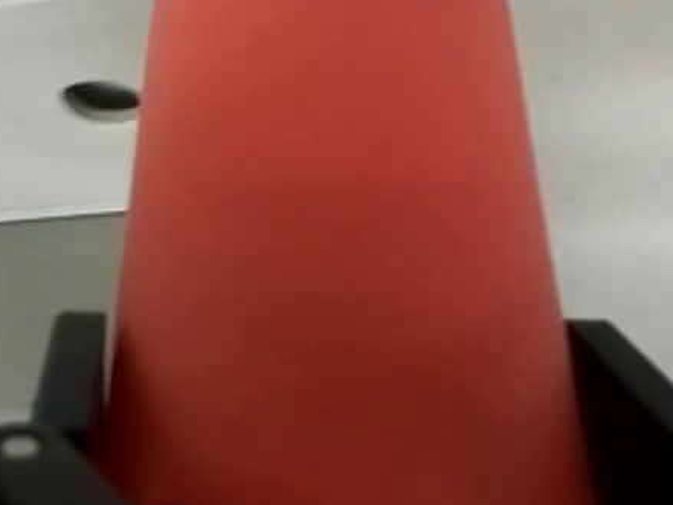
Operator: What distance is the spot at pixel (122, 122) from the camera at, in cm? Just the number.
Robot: 27.9
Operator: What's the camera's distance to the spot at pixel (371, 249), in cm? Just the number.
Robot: 15.1
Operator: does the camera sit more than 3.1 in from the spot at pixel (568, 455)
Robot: Yes
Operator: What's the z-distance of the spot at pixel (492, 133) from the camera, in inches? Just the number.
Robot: 6.8
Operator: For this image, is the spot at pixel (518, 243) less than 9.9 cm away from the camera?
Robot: No
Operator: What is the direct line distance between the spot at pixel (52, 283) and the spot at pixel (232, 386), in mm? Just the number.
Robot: 190
